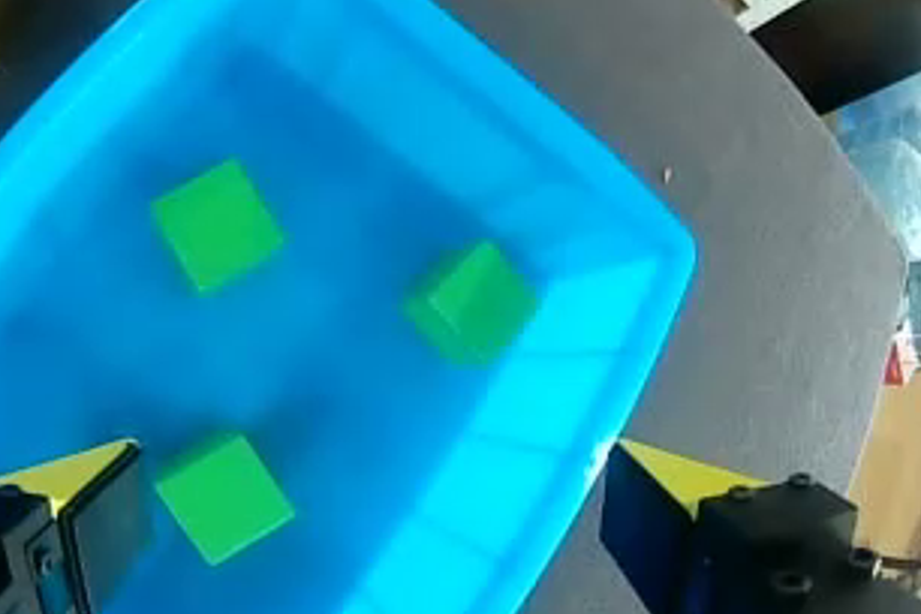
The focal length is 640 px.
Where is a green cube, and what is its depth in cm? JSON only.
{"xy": [221, 233], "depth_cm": 17.3}
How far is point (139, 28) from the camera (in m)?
0.140
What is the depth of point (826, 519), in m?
0.065
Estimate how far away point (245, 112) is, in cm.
21.2
